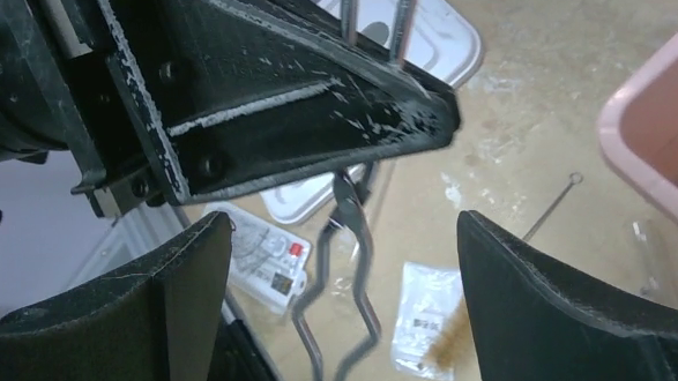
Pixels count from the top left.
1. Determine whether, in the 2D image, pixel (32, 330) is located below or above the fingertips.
below
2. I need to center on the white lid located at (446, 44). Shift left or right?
right
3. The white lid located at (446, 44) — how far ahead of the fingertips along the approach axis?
approx. 33 cm
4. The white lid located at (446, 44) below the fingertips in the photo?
no
